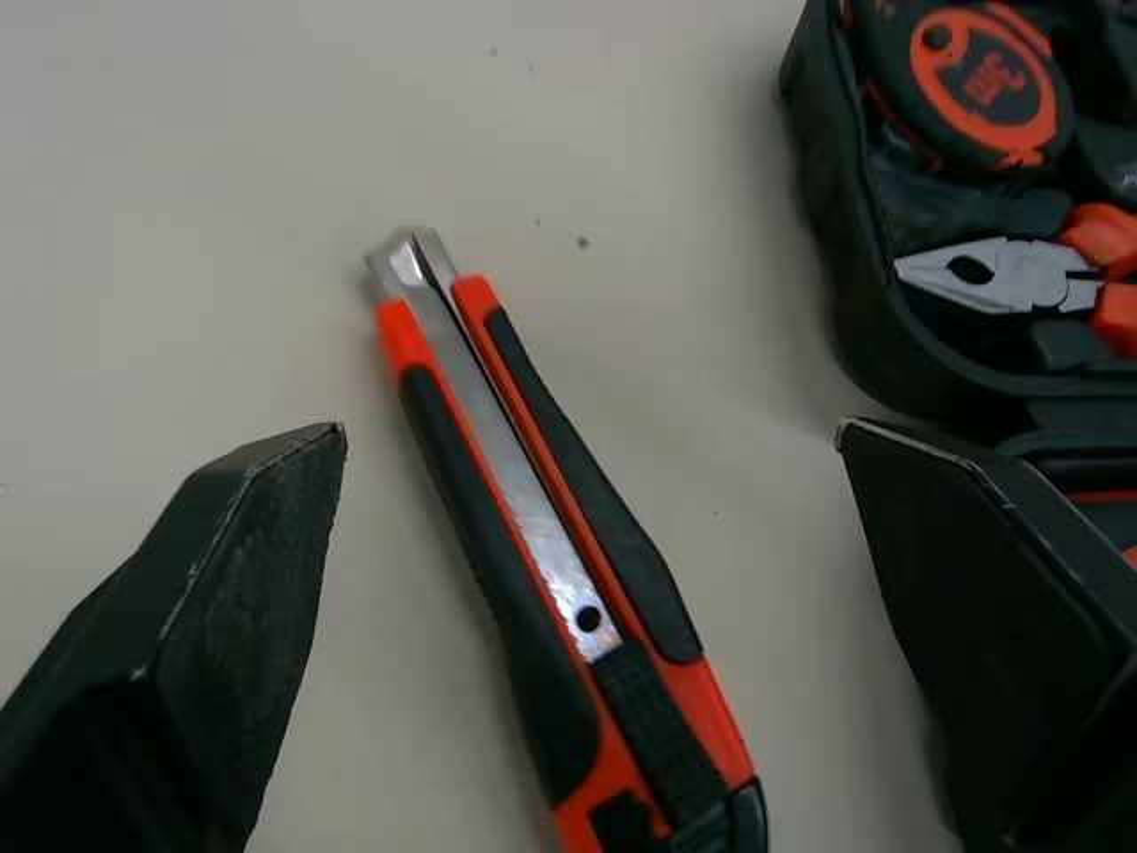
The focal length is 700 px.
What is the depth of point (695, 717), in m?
0.120
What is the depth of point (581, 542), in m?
0.134
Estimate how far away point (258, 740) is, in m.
0.069
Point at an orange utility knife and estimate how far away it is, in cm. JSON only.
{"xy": [645, 772], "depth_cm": 11.7}
